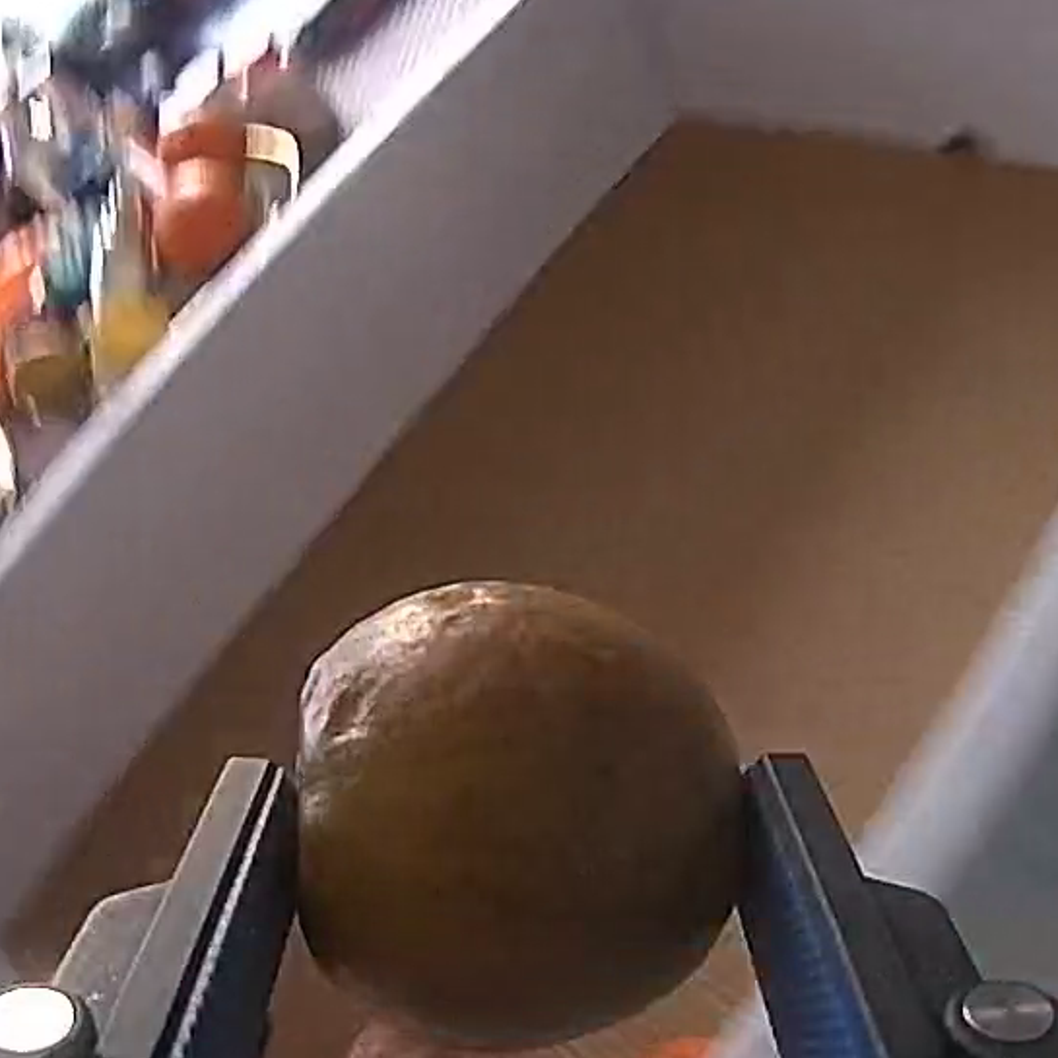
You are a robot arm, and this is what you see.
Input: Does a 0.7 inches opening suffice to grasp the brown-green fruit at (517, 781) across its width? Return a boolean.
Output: False
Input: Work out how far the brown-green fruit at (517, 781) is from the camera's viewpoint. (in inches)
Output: Estimated at 4.1 inches.
